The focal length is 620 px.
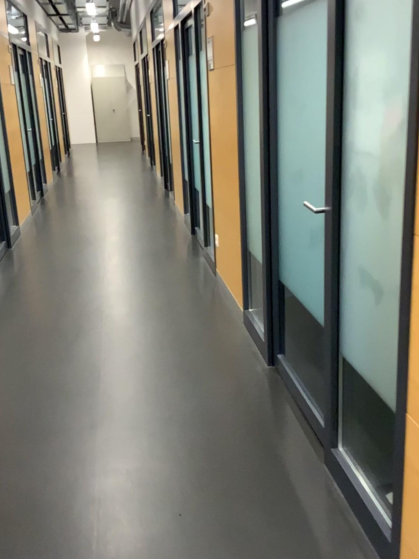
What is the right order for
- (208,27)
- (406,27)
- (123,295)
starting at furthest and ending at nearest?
(123,295), (208,27), (406,27)

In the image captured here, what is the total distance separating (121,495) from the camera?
234cm

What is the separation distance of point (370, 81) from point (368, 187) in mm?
317

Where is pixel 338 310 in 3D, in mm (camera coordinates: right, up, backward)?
(462, -111, -2234)

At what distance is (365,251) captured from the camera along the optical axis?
1.98 metres

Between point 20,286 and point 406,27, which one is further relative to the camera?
point 20,286

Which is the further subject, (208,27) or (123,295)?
(123,295)

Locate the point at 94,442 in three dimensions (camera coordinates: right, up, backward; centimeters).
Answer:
(-49, -70, -269)

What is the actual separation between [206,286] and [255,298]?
1.25 meters

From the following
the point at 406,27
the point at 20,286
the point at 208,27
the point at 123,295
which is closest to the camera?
the point at 406,27

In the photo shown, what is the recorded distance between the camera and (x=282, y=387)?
314cm

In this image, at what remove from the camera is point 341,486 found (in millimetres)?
2253

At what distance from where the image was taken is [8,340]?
3.82 m

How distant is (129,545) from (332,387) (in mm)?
1248

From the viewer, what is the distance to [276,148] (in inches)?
122

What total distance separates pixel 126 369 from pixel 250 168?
125cm

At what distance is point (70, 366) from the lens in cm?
343

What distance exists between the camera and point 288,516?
86.3 inches

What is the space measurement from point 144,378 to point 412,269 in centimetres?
198

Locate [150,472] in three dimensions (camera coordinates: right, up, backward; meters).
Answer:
(-0.23, -0.76, -2.48)

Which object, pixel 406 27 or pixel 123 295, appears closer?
pixel 406 27

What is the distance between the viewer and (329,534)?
2095mm

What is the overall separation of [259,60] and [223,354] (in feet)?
5.19
